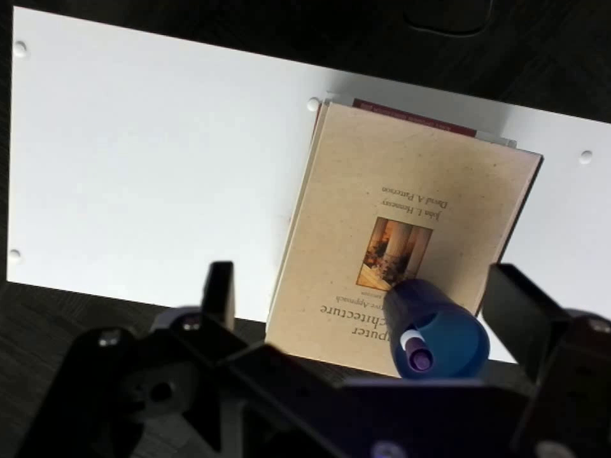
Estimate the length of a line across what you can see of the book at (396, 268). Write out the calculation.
True size ≈ 24.1 cm
Opposite edges: (371, 371), (432, 126)
Apparent size = √((432 - 371)² + (371 - 126)²) = 252 px
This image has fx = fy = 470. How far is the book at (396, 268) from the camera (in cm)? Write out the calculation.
Depth = focal length × true size / apparent size = 470 × 24.1 / 252 = 44.9 cm
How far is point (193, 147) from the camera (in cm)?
49.4
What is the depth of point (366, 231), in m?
0.42
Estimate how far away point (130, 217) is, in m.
0.52
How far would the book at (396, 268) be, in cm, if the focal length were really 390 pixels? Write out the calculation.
Depth = focal length × true size / apparent size = 390 × 24.1 / 252 = 37.3 cm
